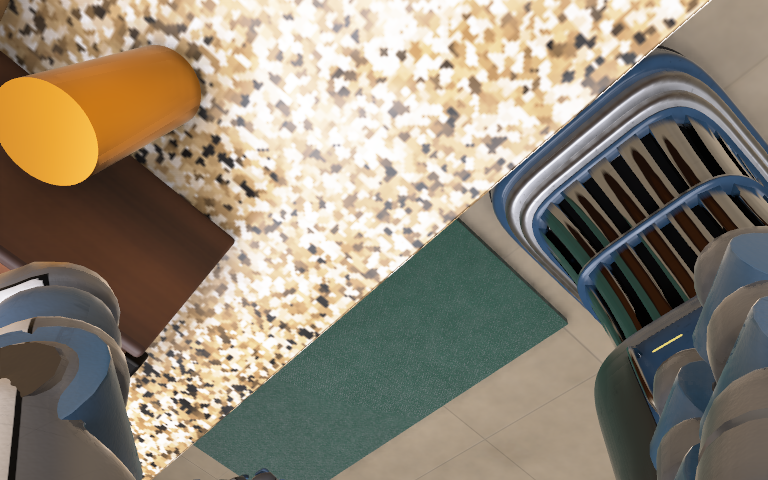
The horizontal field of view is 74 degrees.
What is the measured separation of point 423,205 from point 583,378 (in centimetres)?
137.8

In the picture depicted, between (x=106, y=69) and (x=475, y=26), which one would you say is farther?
(x=475, y=26)

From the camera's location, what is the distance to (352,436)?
1639mm

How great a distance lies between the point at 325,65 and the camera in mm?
218

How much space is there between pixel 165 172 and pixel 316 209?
0.077m

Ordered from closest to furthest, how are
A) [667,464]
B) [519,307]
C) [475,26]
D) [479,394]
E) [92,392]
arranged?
1. [92,392]
2. [667,464]
3. [475,26]
4. [519,307]
5. [479,394]

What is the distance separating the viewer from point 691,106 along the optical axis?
2.840 ft

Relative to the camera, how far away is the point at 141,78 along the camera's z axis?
0.631ft

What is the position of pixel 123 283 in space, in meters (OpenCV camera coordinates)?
(-0.102, 0.017, 0.200)

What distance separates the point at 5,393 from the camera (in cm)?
6.8

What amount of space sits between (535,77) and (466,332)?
123.0cm

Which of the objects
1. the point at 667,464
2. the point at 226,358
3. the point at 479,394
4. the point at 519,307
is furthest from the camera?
the point at 479,394

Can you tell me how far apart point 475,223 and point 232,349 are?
101.5 centimetres

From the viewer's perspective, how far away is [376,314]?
4.587 ft

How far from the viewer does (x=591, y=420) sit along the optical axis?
1.509 meters

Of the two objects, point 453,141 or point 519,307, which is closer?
point 453,141

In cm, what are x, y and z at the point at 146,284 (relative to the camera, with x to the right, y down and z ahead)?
(-9.6, 1.8, 20.7)

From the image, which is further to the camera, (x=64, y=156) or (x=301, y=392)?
(x=301, y=392)

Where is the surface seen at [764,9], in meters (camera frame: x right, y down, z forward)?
(0.725, -0.439, 0.972)

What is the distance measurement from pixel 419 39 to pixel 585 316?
128.0 centimetres

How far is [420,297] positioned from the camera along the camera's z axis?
1352 millimetres

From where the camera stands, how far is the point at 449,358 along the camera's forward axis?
143.6 cm

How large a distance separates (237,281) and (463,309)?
1.124m
